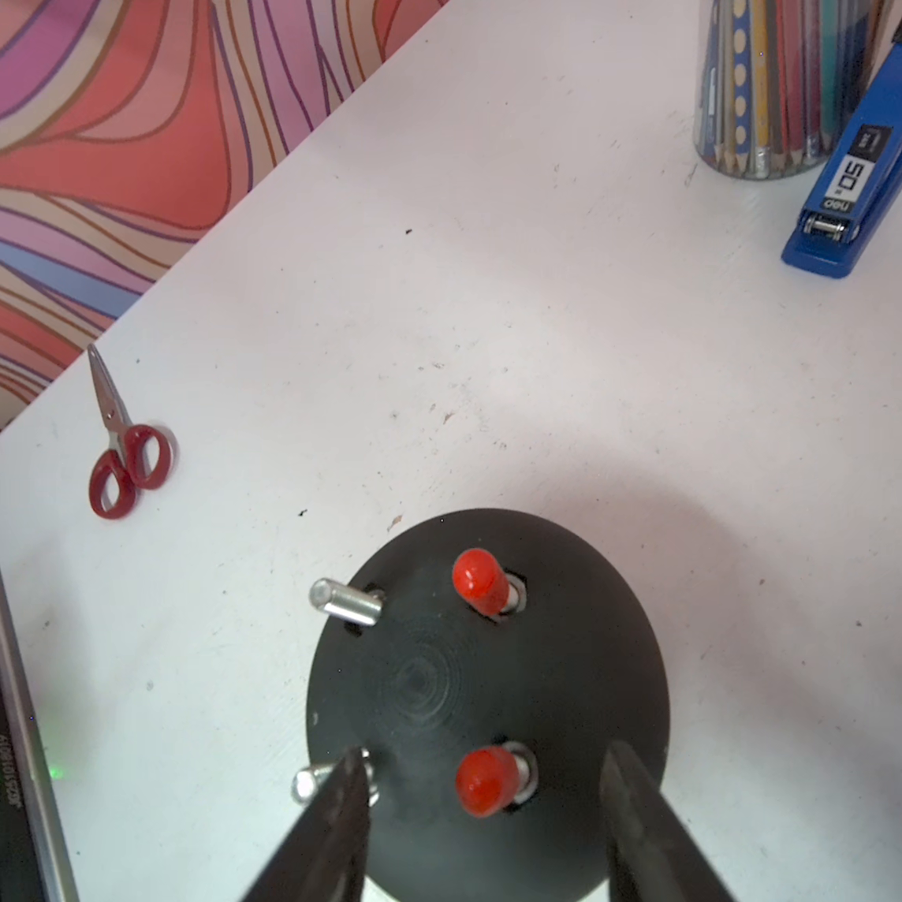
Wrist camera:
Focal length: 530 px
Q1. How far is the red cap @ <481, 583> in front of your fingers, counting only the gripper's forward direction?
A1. About 3.9 cm.

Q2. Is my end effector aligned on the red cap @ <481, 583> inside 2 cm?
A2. Yep.

